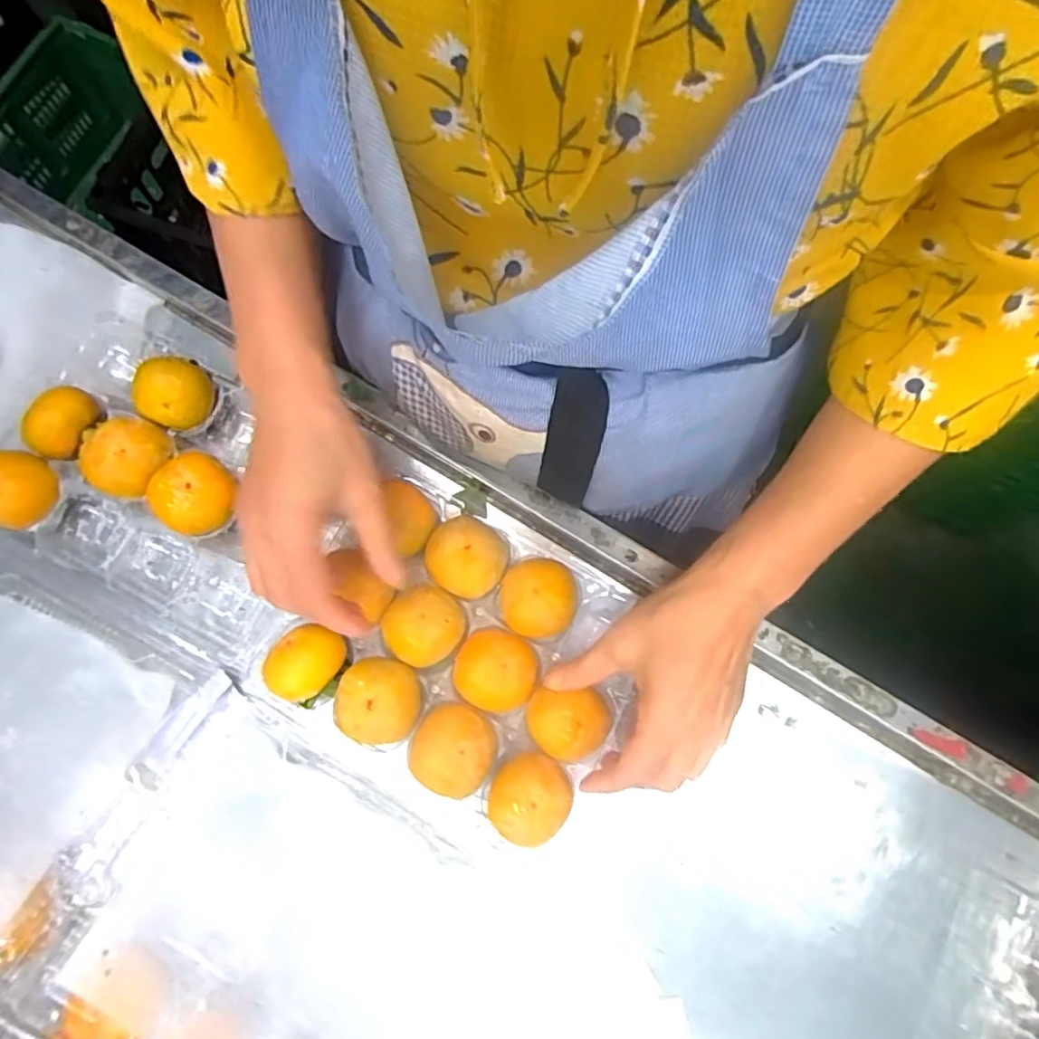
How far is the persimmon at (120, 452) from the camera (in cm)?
42.3
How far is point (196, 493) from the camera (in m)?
0.396
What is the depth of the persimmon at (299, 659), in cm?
39.5
